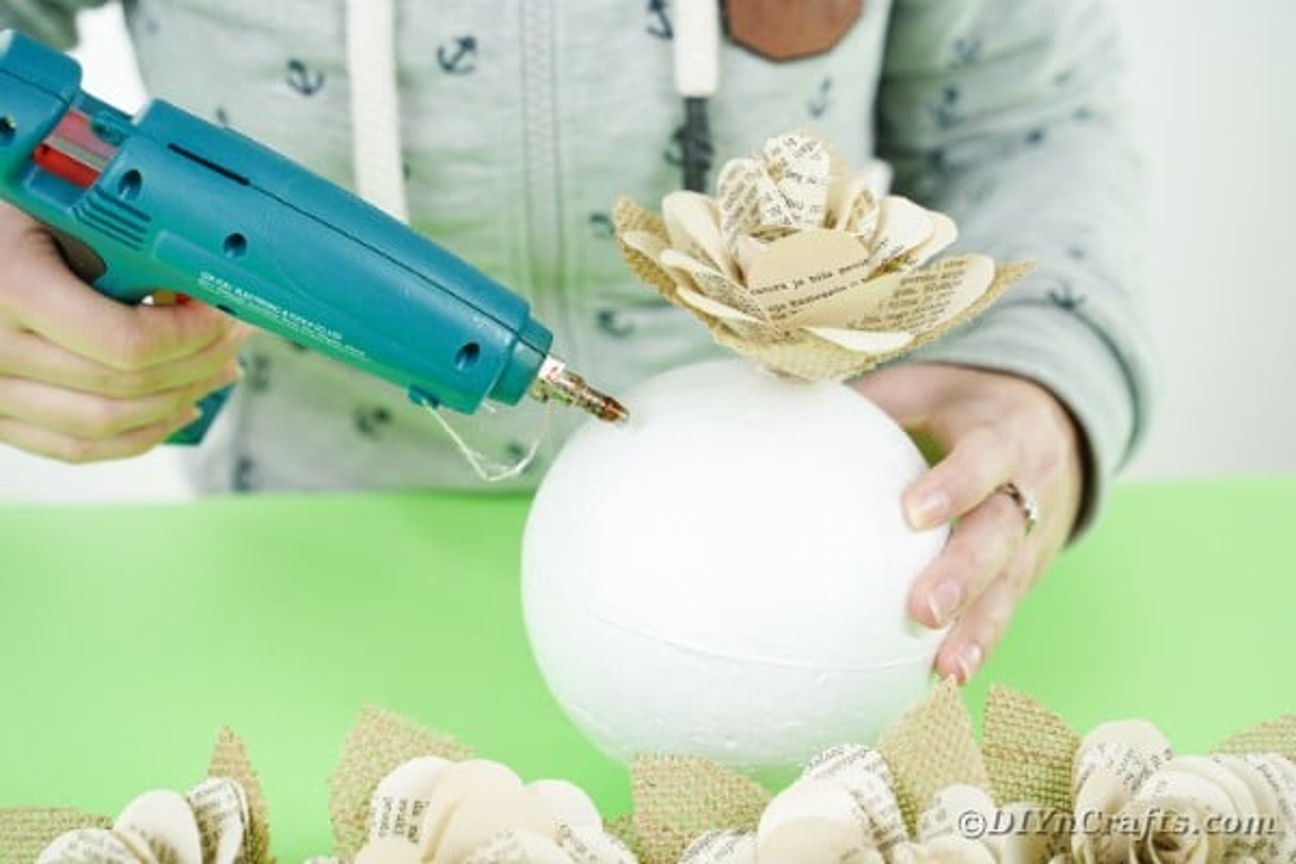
Does pixel (x=569, y=78) lie beyond 26 inches of the camera? Format: JSON -> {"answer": true}
What's the camera's distance to the glue gun nozzle, in inches? Format: JSON -> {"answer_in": 26.4}
does the paper flower near (x=808, y=264) exceed 58 inches in distance from the camera
Format: JSON -> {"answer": false}
Where along the depth axis is the styrofoam ball near (x=731, y=571), counting from the camera, in inches? Format: JSON -> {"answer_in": 25.6}
What's farther from the viewpoint: the burlap leaf near (x=932, y=750) or pixel (x=381, y=59)? Format: JSON -> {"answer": "pixel (x=381, y=59)"}
Find the distance between pixel (x=815, y=705) and the camera. [inches] Format: JSON -> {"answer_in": 26.0}
